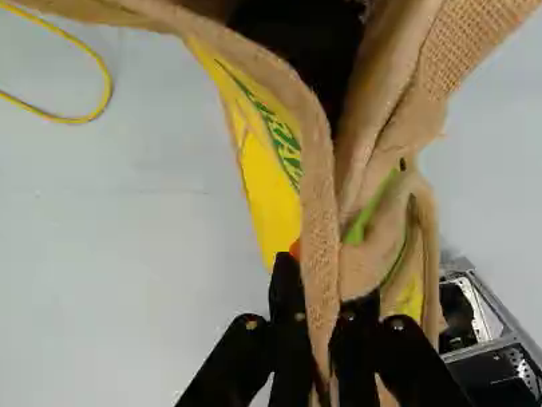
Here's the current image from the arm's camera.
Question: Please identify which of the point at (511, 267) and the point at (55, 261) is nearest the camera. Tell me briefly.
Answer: The point at (511, 267), I think.

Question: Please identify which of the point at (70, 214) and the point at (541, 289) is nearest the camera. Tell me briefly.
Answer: The point at (541, 289), I think.

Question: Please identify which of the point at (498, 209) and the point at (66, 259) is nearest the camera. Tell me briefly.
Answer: The point at (498, 209), I think.

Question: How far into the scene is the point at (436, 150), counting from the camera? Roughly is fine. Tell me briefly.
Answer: Looks like 26 inches.

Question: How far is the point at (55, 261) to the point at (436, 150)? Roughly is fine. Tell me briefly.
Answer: 39 inches or so.

